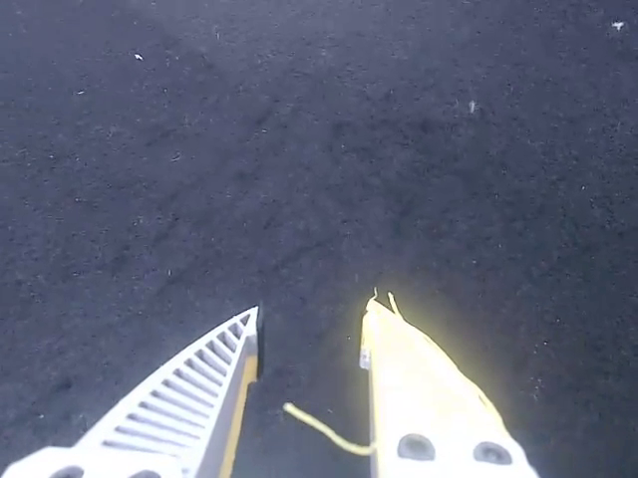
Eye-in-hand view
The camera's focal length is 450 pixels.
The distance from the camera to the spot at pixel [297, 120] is 10.5 inches.
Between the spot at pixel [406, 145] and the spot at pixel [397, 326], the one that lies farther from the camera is the spot at pixel [406, 145].
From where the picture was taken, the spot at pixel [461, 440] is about 3.0 inches away.
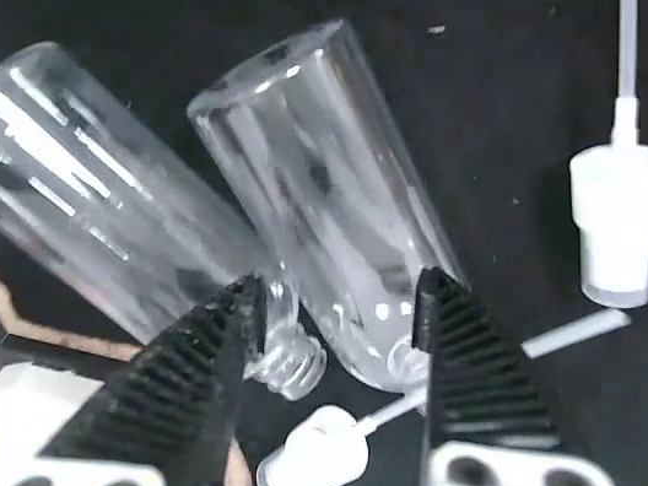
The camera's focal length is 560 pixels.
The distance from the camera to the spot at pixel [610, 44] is 5.9 inches.
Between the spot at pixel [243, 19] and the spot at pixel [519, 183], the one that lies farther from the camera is the spot at pixel [519, 183].
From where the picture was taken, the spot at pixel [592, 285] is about 6.9 inches away.
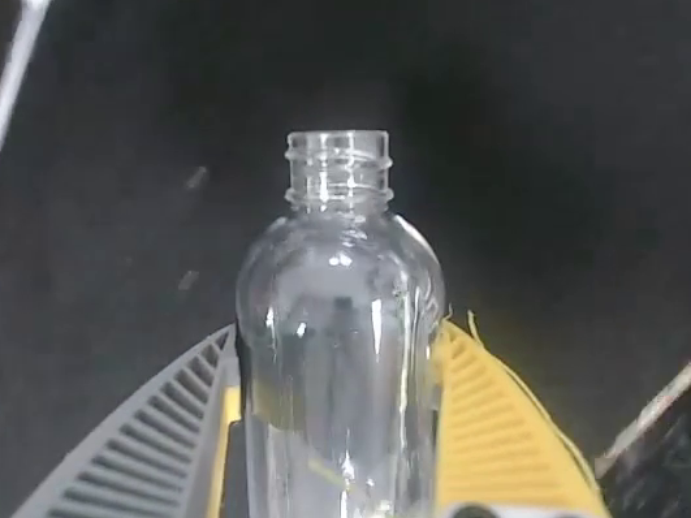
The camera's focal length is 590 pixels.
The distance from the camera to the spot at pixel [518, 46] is 5.9 inches.
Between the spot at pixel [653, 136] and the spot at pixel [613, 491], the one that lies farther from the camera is the spot at pixel [613, 491].
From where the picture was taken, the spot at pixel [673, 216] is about 6.5 inches away.
